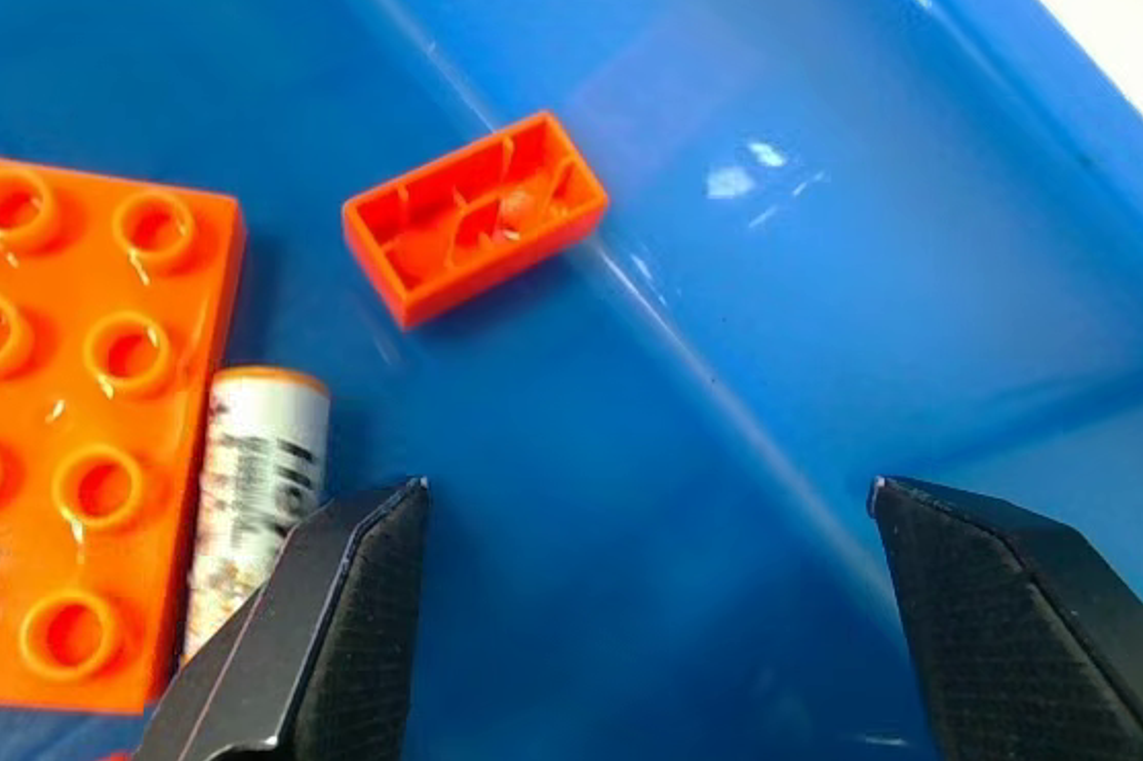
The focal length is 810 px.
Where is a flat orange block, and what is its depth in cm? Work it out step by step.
Pixel: (48, 427)
Endpoints: (4, 704), (94, 175)
Size in pixels = sqrt((94 - 4)^2 + (704 - 175)^2) = 537 px
Actual size ≈ 6.2 cm
Distance = focal length * actual size / size in pixels = 810 * 6.2 / 537 = 9.4 cm
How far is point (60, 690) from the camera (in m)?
0.085
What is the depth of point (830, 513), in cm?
12.1
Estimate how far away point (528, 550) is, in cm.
11.2
